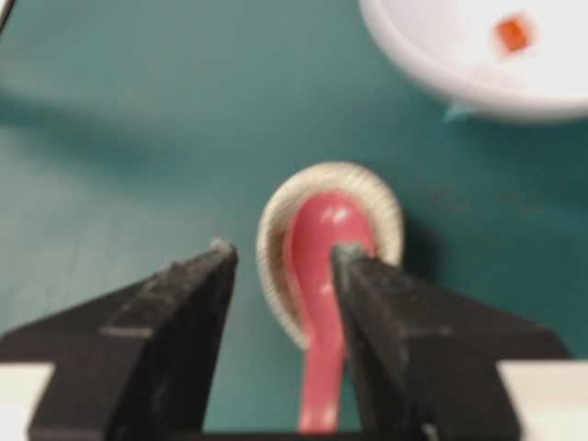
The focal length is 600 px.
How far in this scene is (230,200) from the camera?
12.49 inches

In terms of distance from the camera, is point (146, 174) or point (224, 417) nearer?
point (224, 417)

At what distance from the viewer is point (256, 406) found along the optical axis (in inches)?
10.39

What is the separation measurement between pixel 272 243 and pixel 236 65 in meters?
0.139

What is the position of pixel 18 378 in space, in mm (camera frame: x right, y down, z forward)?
(-35, 19, 77)

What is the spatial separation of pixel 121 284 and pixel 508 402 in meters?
0.259

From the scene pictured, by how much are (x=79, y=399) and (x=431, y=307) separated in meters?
0.057

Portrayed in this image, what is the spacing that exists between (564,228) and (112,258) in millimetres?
224

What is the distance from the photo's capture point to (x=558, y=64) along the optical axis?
1.001ft

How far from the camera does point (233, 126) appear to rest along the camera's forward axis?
0.340 m

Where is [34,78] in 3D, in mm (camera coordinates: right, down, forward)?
(-167, -98, 388)

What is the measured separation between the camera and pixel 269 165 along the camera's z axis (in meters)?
0.323

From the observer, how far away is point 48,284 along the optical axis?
0.314 metres

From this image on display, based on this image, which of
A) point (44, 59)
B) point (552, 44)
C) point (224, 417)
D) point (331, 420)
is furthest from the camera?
point (44, 59)

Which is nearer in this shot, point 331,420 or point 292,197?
point 331,420

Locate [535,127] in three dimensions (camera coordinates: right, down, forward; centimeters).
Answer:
(12.3, -5.1, 30.1)

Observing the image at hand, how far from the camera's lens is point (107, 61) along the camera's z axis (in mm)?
383

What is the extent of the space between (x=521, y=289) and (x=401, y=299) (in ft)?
0.591

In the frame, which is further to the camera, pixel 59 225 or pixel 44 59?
pixel 44 59

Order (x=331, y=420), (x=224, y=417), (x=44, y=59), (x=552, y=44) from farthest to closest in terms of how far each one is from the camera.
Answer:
(x=44, y=59)
(x=552, y=44)
(x=224, y=417)
(x=331, y=420)

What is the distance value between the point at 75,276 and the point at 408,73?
0.210 m

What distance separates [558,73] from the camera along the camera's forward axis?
30.2cm

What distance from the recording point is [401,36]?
0.867ft
